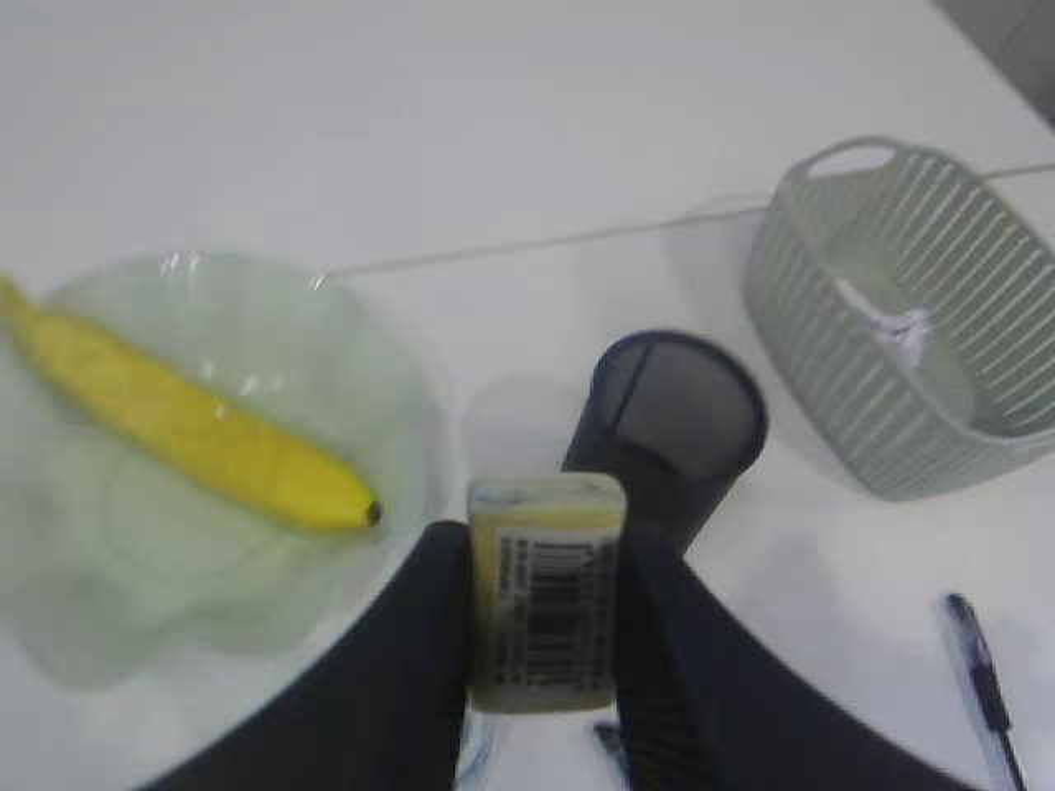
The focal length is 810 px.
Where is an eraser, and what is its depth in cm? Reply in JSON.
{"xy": [544, 590], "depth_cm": 11.0}
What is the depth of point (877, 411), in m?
0.43
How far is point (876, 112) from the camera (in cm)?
70.9
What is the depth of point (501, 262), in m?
0.54
